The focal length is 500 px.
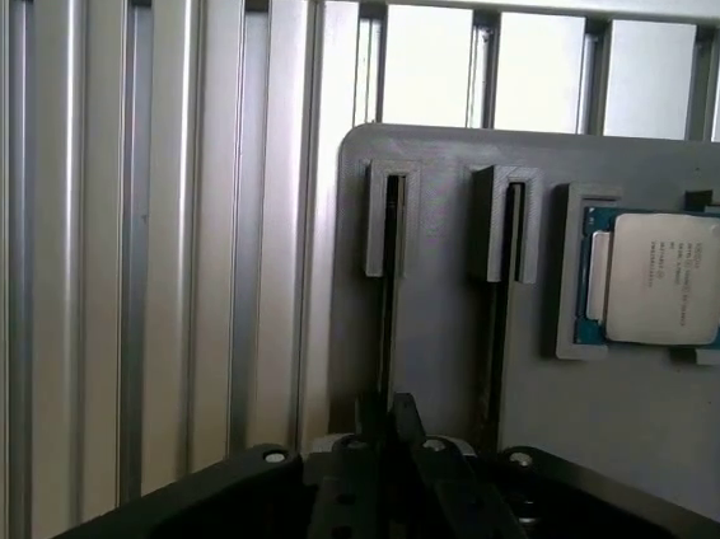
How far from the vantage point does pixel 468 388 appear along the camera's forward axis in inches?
6.91

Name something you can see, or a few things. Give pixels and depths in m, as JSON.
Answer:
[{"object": "grey holder", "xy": [448, 159], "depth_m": 0.169}, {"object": "CPU", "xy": [662, 279], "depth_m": 0.162}]

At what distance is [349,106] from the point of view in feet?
0.568

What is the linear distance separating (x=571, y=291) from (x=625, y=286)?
0.016 metres

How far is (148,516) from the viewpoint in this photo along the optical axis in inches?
3.16

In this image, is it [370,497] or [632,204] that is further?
[632,204]

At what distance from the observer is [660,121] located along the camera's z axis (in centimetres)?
17.9

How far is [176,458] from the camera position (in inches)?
7.04

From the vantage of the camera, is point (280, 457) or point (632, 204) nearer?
point (280, 457)

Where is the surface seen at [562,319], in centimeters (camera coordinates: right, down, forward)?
(6.6, 1.6, 16.5)

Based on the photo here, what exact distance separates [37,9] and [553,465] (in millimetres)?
206

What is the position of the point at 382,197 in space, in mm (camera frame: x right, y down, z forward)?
(7, -22, 154)

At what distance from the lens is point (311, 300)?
17.7cm

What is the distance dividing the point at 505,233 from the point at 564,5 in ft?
0.293

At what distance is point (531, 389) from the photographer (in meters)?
0.177

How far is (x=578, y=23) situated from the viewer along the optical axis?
0.176 m

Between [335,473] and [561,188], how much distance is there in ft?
0.395
